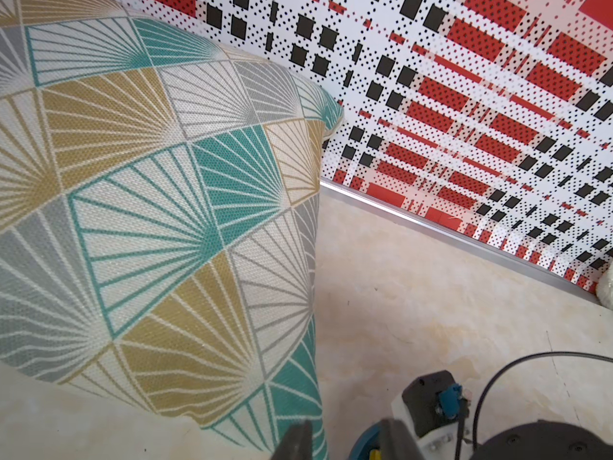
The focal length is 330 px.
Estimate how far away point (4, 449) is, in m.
0.224
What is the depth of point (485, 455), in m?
0.152
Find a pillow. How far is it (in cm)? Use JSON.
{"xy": [98, 154], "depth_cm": 18.3}
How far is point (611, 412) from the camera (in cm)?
46.0
